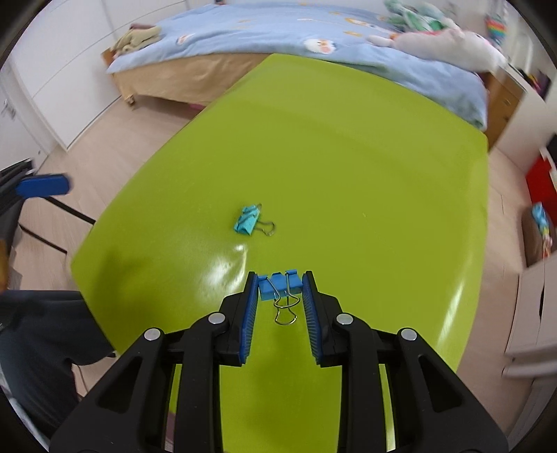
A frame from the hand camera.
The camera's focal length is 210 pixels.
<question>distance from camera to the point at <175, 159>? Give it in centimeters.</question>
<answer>~24.0 cm</answer>
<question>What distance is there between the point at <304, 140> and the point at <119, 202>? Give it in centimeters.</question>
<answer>~24.5 cm</answer>
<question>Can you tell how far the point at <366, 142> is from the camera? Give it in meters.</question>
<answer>~0.231 m</answer>
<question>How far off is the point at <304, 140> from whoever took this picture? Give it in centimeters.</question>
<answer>~23.6 cm</answer>
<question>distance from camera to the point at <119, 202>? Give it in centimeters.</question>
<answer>~21.9 cm</answer>
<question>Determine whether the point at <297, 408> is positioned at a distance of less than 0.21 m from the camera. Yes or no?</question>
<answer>yes</answer>
